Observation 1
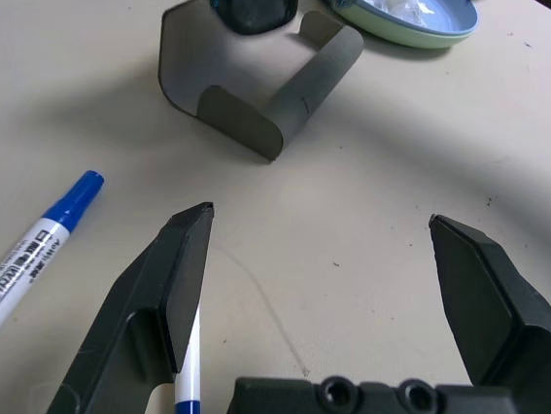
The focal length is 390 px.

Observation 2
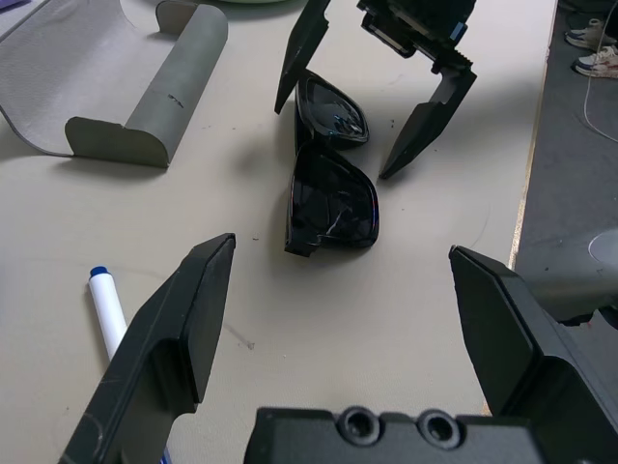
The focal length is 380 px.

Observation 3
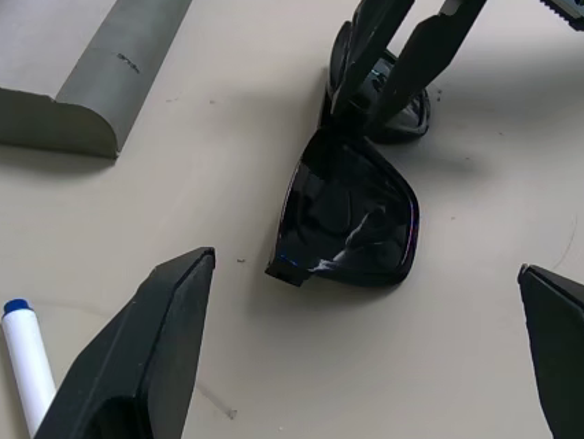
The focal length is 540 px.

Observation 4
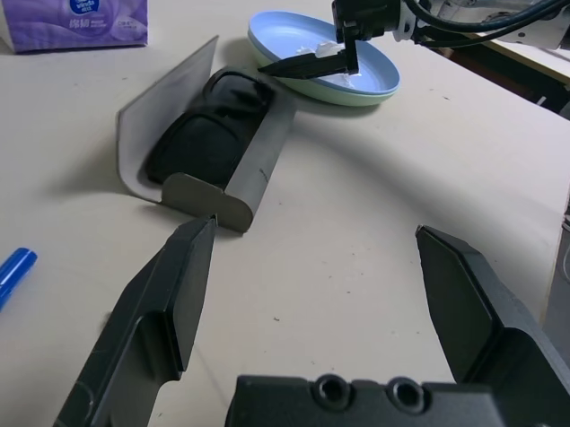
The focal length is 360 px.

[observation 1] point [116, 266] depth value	7 in
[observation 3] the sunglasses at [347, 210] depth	8 in
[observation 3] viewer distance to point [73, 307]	7 in
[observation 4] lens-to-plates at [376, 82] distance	18 in
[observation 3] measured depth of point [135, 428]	3 in
